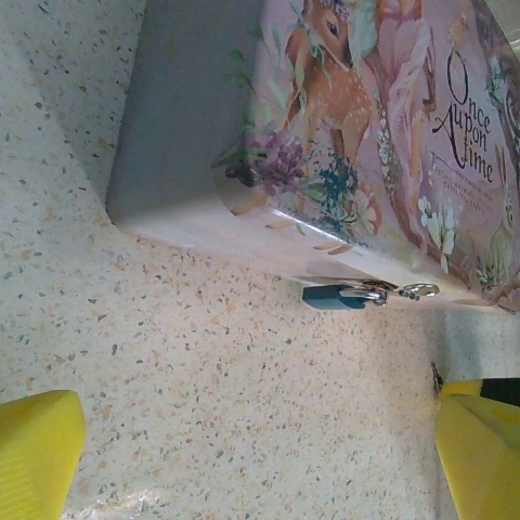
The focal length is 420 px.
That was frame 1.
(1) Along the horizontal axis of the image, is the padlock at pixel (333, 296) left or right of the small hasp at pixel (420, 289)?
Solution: left
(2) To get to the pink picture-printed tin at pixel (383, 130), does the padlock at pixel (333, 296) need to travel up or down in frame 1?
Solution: up
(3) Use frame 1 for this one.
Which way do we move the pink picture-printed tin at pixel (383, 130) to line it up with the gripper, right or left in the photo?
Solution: left
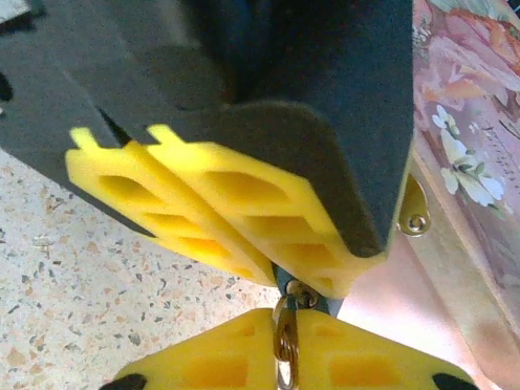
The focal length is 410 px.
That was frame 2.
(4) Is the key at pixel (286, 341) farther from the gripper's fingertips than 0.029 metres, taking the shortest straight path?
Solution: no
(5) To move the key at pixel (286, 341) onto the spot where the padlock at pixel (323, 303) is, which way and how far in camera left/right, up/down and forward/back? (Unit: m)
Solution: 0.009 metres right; 0.001 metres up; 0.019 metres forward
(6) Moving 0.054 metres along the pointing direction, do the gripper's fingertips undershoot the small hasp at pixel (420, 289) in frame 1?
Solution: yes
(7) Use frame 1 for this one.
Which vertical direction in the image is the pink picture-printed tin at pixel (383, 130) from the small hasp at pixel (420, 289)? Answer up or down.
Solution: up
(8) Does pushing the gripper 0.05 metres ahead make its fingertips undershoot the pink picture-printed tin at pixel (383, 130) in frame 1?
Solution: yes
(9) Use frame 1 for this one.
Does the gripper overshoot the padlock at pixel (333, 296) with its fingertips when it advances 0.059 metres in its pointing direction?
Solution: no
